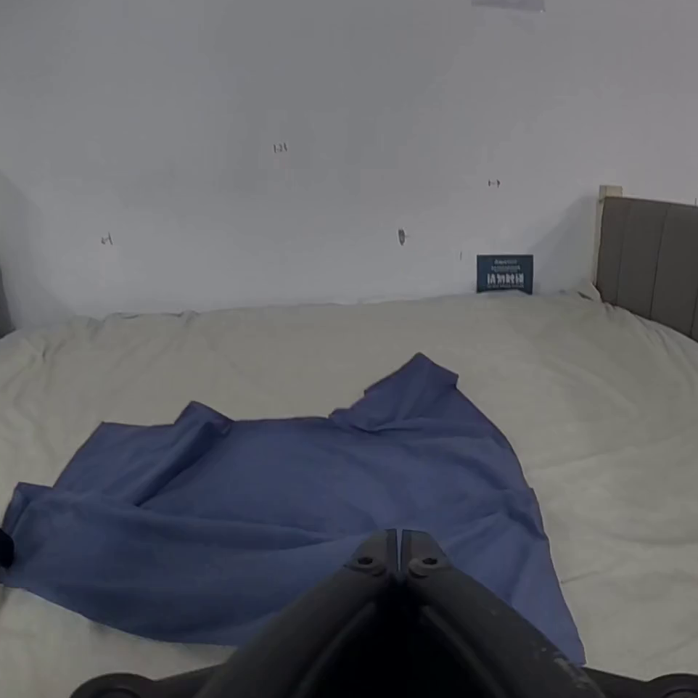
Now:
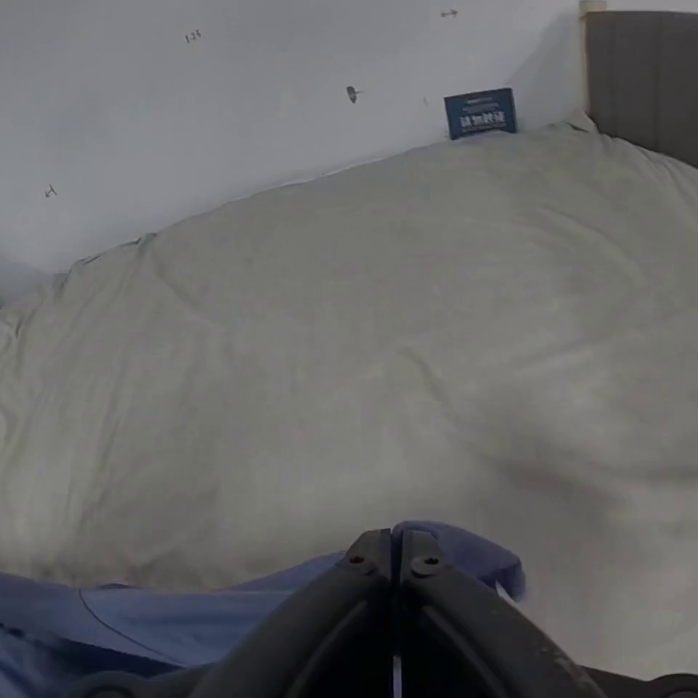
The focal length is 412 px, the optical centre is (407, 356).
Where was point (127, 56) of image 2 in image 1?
[216, 144]
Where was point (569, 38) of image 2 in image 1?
[587, 217]
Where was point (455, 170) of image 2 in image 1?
[481, 317]
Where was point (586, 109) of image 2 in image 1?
[594, 280]
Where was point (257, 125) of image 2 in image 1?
[313, 244]
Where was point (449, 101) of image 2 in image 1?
[480, 258]
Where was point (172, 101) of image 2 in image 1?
[244, 199]
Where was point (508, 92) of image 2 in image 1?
[530, 258]
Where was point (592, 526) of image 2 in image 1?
[604, 574]
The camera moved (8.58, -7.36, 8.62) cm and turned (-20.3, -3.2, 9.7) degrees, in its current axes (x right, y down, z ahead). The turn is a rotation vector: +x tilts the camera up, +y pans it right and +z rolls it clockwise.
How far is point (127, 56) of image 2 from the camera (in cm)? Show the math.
In image 1: (216, 144)
Lens distortion: too large to triangulate
Depth by eye ≈ 70.6 cm
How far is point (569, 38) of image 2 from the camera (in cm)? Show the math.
In image 1: (587, 217)
Lens distortion: too large to triangulate
Depth by eye ≈ 79.8 cm
